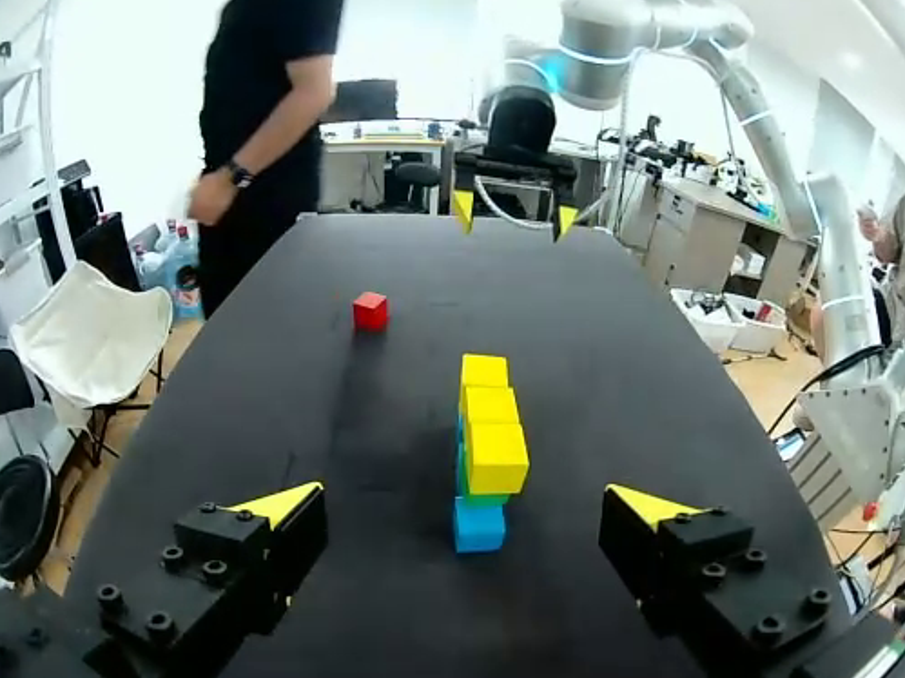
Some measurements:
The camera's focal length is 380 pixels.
width of the yellow cube seen at x=494, y=446?
3.3 cm.
Could you figure out which of the blue cube seen at x=477, y=524 and the red cube seen at x=369, y=307 is farther away?
The red cube.
